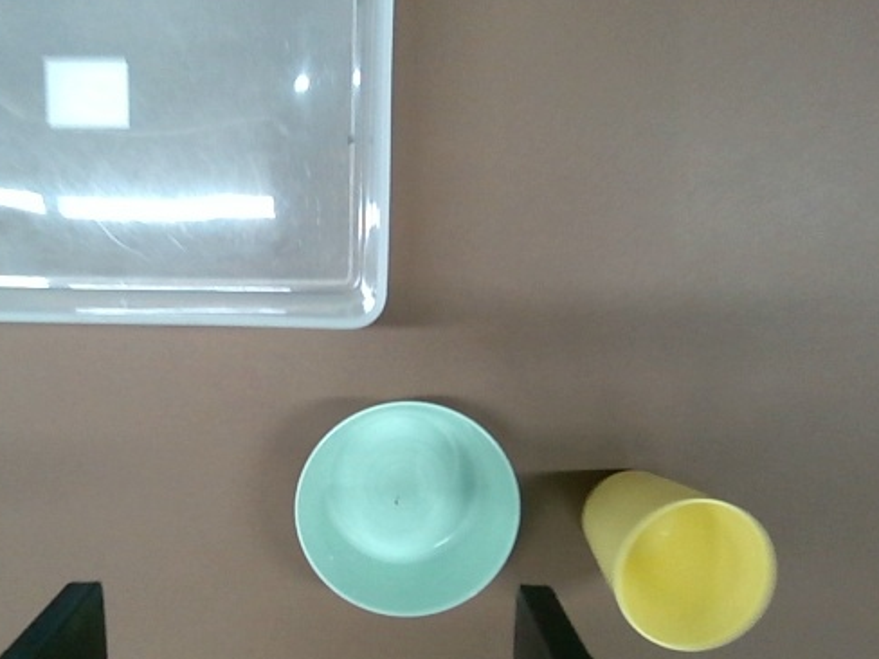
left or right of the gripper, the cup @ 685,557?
Hmm, right.

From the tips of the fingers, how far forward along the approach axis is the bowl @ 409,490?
24.3 cm in the pointing direction.

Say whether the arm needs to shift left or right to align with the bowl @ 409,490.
I'm going with right.

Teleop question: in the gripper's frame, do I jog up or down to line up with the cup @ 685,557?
To aim directly at the cup @ 685,557, the end effector must shift, in its own frame, down.

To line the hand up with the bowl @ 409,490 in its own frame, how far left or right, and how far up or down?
It's 4.3 cm to the right and 3.4 cm down.

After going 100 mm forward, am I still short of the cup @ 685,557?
Yes.

